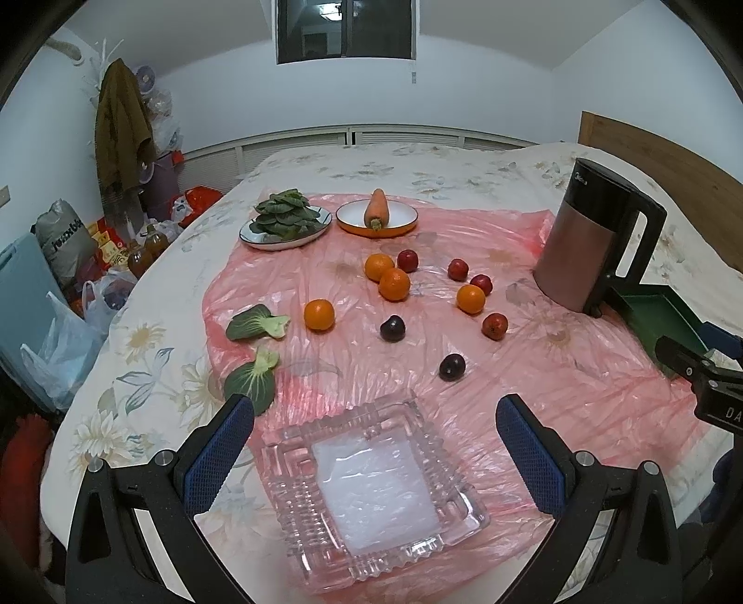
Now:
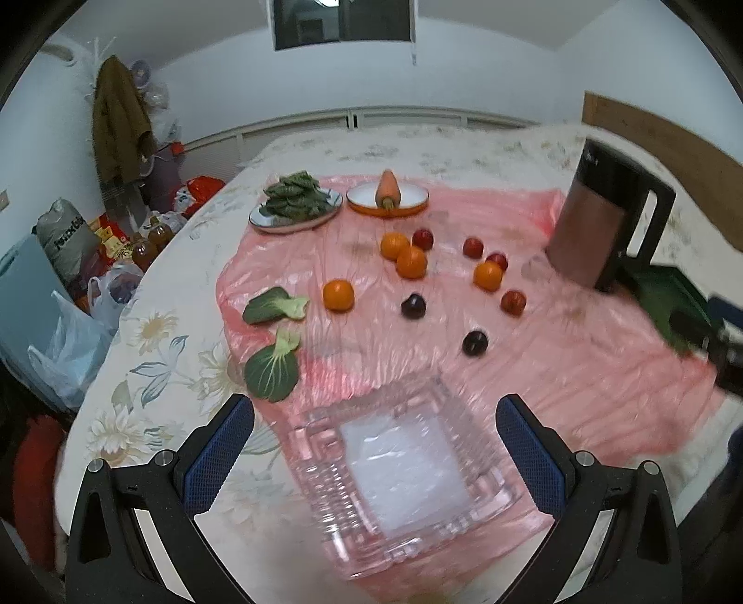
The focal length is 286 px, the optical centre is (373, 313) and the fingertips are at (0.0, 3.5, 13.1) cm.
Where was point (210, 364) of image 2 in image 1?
[192, 377]
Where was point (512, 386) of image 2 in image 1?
[488, 412]
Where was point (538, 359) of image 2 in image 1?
[516, 384]
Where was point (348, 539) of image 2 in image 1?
[315, 555]
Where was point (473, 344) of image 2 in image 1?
[450, 368]
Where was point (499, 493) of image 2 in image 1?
[467, 518]
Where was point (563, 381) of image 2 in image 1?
[541, 407]
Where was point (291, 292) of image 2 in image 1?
[273, 310]
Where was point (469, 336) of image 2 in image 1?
[446, 359]
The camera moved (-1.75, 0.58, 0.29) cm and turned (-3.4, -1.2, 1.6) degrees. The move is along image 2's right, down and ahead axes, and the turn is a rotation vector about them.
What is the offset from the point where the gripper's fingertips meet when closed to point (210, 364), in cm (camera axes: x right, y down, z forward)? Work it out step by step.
In image 1: (192, 377)
Lens distortion: too large to triangulate
Estimated depth ≈ 28.5 cm
Right of the camera ≈ -18.6 cm
Down from the camera ≈ 5.7 cm
From the fingertips = (right, down, depth) − fingertips = (-18.6, 5.7, 28.5) − (0.0, 3.5, 13.1) = (-18.6, 2.2, 15.4) cm
Between the fingers? no
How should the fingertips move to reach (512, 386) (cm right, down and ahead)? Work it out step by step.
In image 1: (488, 412)
Lens distortion: too large to triangulate
Estimated depth ≈ 25.0 cm
Right of the camera ≈ 13.7 cm
Down from the camera ≈ 7.2 cm
From the fingertips = (right, down, depth) − fingertips = (13.7, 7.2, 25.0) − (0.0, 3.5, 13.1) = (13.7, 3.7, 11.9) cm
Between the fingers? no
